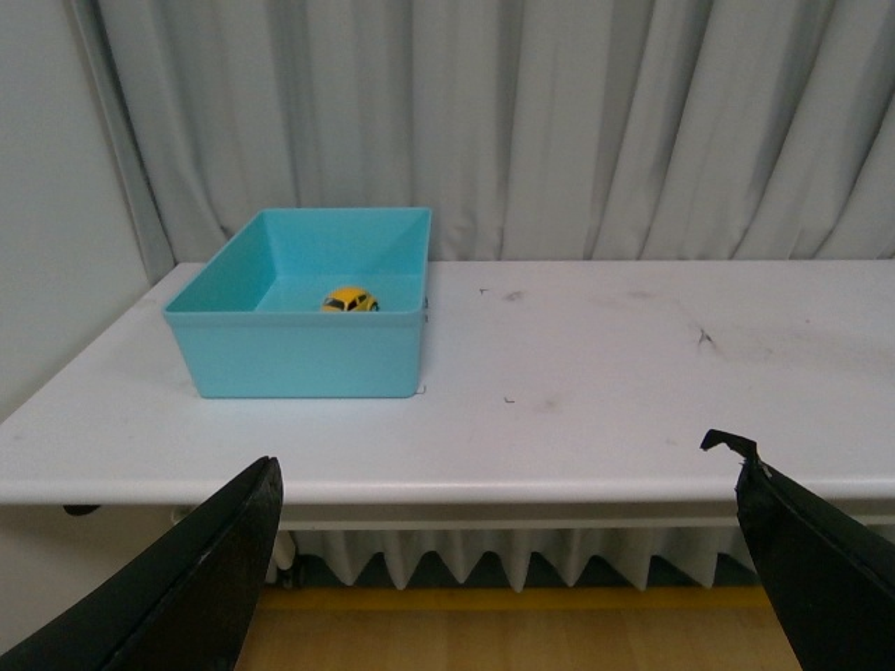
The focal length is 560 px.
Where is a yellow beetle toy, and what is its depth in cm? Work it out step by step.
Pixel: (351, 299)
Edge pixels: (325, 299), (376, 299)
Apparent size = 376 − 325 = 51 px
Real size ≈ 6.3 cm
Depth = focal length × real size / apparent size = 560 × 6.3 / 51 = 69.2 cm
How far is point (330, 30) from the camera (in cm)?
63.8
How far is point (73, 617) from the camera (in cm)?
6.3
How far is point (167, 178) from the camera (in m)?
0.725
